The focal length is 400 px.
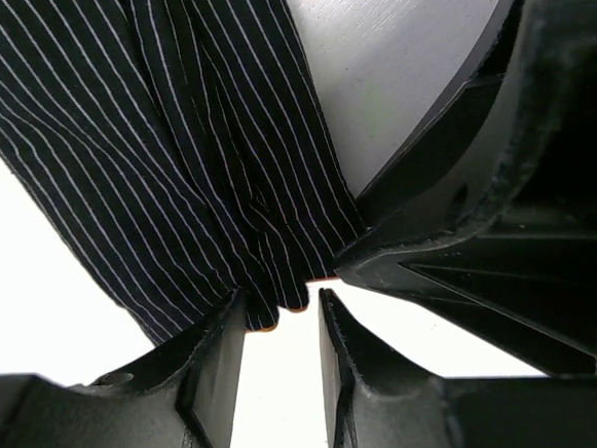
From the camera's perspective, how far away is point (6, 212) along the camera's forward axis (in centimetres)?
15.4

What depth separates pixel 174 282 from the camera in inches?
5.59

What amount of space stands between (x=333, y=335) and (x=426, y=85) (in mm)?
89

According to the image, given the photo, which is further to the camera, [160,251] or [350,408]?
[160,251]

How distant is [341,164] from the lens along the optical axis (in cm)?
14.6

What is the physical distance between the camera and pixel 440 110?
0.106 meters

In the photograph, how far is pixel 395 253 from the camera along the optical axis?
10.3 cm

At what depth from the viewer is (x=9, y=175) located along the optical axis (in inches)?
5.79

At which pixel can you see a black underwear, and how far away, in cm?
(156, 132), 12.1 cm

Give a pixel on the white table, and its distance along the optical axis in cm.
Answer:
[32, 318], 17.9 cm

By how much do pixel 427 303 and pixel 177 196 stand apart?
8.7 centimetres

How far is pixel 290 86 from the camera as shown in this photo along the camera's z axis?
0.125m

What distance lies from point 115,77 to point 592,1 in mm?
115

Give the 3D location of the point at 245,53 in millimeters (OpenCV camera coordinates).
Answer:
(-16, -51, 121)

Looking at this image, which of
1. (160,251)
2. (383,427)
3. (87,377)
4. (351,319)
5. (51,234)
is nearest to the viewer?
(383,427)

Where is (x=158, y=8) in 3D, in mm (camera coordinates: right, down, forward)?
(-39, -60, 112)

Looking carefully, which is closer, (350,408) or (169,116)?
(350,408)

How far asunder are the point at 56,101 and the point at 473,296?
12.9 centimetres

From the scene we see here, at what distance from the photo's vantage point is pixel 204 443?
0.077 meters
